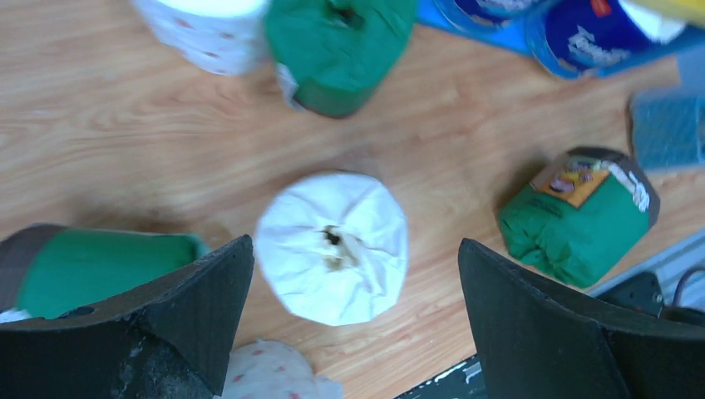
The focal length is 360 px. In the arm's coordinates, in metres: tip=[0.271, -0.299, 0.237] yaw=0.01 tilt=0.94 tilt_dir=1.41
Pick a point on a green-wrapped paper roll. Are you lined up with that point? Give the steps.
Green-wrapped paper roll: pixel (579, 216)
Where the gripper would land if lowered vertically: (319, 231)
Offset right in the picture ≈ 0.247 m
Offset up in the picture ≈ 0.015 m
Picture right, in the arm's axes = (cos(yaw), sin(yaw)) = (cos(0.01), sin(0.01)) = (1.000, 0.010)
Picture up, in the arm's axes = (-sin(yaw), cos(yaw)) = (-0.010, 1.000)
Move = offset right * picture right + offset up * picture up = 0.247 * (1.000, 0.010) + 0.015 * (-0.010, 1.000) = (0.247, 0.017) m
Target = tip + move = (0.271, -0.299) + (0.247, 0.017) = (0.518, -0.282) m
Length of the move = sqrt(0.247^2 + 0.017^2) = 0.248 m
Lined up (within 0.02 m)? 0.248 >= 0.02, so no
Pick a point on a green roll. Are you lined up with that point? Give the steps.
Green roll: pixel (69, 266)
Where the gripper would land if lowered vertically: (319, 231)
Offset right in the picture ≈ -0.167 m
Offset up in the picture ≈ -0.025 m
Picture right, in the arm's axes = (cos(yaw), sin(yaw)) = (cos(0.01), sin(0.01)) = (1.000, 0.010)
Picture up, in the arm's axes = (-sin(yaw), cos(yaw)) = (-0.010, 1.000)
Move = offset right * picture right + offset up * picture up = -0.167 * (1.000, 0.010) + (-0.025) * (-0.010, 1.000) = (-0.167, -0.027) m
Target = tip + move = (0.271, -0.299) + (-0.167, -0.027) = (0.104, -0.326) m
Length of the move = sqrt((-0.167)^2 + (-0.027)^2) = 0.169 m
Lined up (within 0.02 m)? 0.169 >= 0.02, so no
